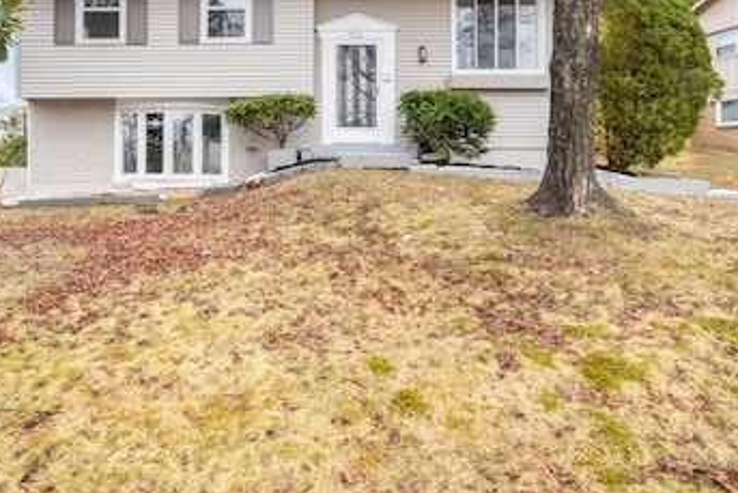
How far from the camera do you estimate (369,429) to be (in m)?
2.87

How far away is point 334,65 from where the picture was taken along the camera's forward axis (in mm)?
11775

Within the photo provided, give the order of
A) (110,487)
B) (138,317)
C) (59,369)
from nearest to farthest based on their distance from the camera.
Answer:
(110,487) → (59,369) → (138,317)

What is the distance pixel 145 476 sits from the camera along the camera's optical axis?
8.18ft

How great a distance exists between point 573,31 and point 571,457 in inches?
160

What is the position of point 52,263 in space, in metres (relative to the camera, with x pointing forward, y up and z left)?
(5.35, -0.17, 3.17)

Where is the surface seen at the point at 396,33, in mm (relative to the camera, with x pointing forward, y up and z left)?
(11834, 4570, -530)

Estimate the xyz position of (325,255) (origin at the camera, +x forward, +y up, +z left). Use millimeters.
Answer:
(5180, -58, 428)

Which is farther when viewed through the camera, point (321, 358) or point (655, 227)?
point (655, 227)

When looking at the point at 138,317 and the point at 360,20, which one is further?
the point at 360,20

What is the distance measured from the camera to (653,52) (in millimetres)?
10883

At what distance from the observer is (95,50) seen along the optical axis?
10.7m

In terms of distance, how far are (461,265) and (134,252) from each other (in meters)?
3.25

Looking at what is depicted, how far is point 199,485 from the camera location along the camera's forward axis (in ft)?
8.13

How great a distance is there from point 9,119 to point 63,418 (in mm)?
19766

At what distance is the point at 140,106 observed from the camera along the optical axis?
1144 centimetres

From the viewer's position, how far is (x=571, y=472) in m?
2.71

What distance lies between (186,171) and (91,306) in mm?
8138

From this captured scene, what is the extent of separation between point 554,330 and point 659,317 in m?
0.74

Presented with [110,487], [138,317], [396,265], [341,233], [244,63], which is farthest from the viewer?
[244,63]

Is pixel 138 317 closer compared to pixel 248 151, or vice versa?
pixel 138 317

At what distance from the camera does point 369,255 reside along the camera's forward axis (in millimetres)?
5140

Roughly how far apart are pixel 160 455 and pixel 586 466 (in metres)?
1.90
